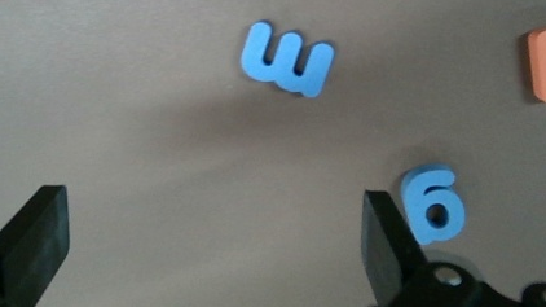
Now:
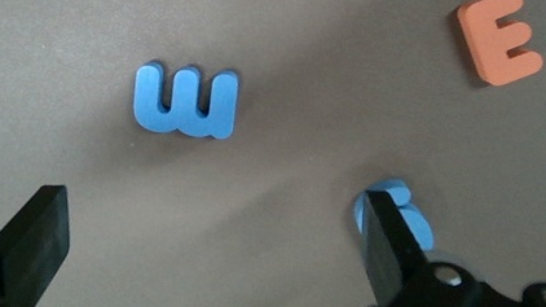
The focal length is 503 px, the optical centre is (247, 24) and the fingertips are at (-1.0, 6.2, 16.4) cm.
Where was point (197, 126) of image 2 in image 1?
[291, 82]
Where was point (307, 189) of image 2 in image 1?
[366, 156]
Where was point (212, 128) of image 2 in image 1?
[303, 87]
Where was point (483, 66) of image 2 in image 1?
[540, 86]
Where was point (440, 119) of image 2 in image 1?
[493, 123]
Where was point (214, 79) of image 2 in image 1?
[314, 46]
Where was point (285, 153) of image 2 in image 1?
[356, 122]
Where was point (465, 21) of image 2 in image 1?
[533, 45]
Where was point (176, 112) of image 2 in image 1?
[276, 66]
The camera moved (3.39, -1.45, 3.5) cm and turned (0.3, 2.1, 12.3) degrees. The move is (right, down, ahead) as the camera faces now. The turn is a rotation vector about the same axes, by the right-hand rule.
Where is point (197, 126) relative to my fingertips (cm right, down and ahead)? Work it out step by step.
Same point in image 1: (291, 82)
Lens distortion: small
Without the rotation = (291, 82) rotated by (-0.3, -2.1, -12.3) degrees = (284, 76)
Parallax in x = 284 − 197 = 87 px
Pixels from centre = 284 − 247 = 37 px
Depth = (focal length × move right − pixels from centre × move ahead) / parallax = (503 × 3.39 − 37 × 3.5) / 87 = (1705.17 − 129.5) / 87 = 1575.67 / 87 = 18.1 cm
Right of the camera = (x − centre x) × depth / focal length = (197 − 247) × 18.1 / 503 = -1.8 cm
Down from the camera = (y − centre y) × depth / focal length = (126 − 24) × 18.1 / 503 = 3.7 cm
Offset = (right, down, depth) − fingertips = (-1.8, 3.7, 18.1) − (-1.0, 6.2, 16.4) = (-0.8, -2.5, 1.7) cm
Would closing now pinch that exact spot? no
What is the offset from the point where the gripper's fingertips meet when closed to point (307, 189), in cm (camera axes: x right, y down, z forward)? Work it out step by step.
Same point in image 1: (366, 156)
Lens distortion: small
Without the rotation = (366, 156) rotated by (-0.3, -2.1, -12.3) degrees = (372, 131)
Parallax in x = 372 − 307 = 65 px
Pixels from centre = 372 − 247 = 125 px
Depth = (focal length × move right − pixels from centre × move ahead) / parallax = (503 × 3.39 − 125 × 3.5) / 65 = (1705.17 − 437.5) / 65 = 1267.67 / 65 = 19.5 cm
Right of the camera = (x − centre x) × depth / focal length = (307 − 247) × 19.5 / 503 = 2.3 cm
Down from the camera = (y − centre y) × depth / focal length = (189 − 24) × 19.5 / 503 = 6.4 cm
Offset = (right, down, depth) − fingertips = (2.3, 6.4, 19.5) − (-1.0, 6.2, 16.4) = (3.3, 0.2, 3.1) cm
Would closing now pinch that exact spot? no
